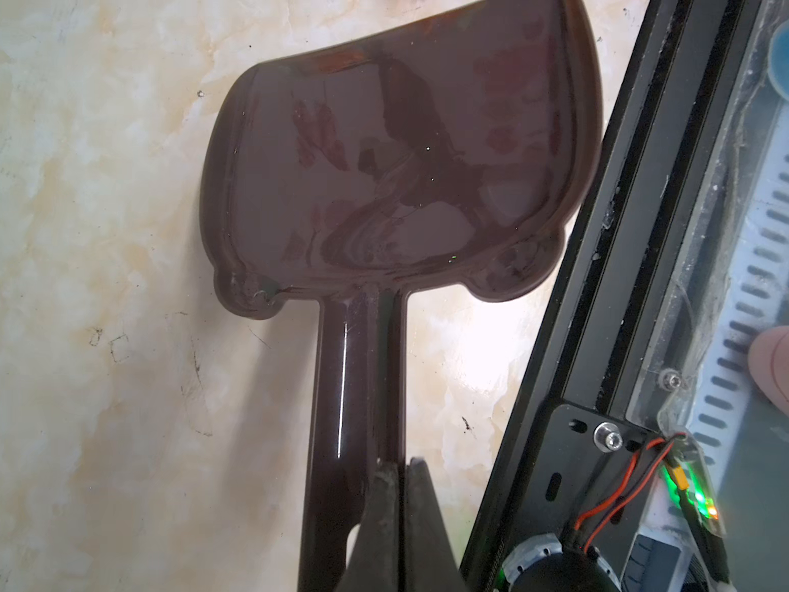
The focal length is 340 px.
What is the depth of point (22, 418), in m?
0.19
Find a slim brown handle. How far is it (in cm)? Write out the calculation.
Position in the image: (359, 384)
Edges: (309, 446), (404, 454)
Size in the image = √((404 - 309)² + (454 - 446)²) = 95 px
True size ≈ 2.7 cm
Depth = focal length × true size / size in the image = 340 × 2.7 / 95 = 9.7 cm
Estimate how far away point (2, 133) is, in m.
0.19
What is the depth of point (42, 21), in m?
0.19
